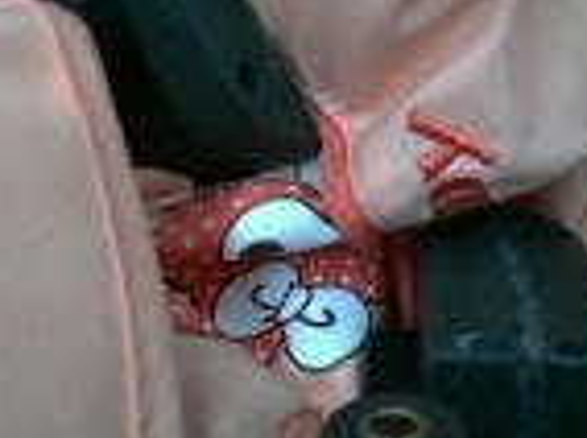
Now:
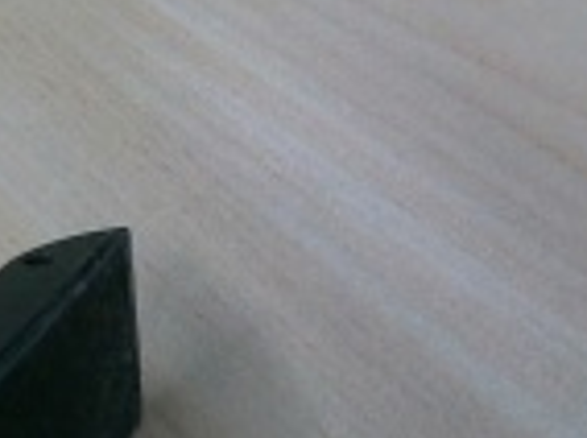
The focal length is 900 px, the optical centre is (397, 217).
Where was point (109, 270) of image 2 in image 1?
on the gripper
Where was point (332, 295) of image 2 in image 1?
out of view
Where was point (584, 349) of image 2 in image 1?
out of view
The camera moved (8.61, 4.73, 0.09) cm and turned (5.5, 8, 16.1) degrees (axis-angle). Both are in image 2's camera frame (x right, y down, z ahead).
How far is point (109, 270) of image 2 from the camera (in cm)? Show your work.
In image 1: it moves with the camera, so can't triangulate
Depth ≈ 8.4 cm
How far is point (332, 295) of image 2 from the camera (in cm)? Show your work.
In image 1: out of view, so can't triangulate
Depth ≈ 11.0 cm
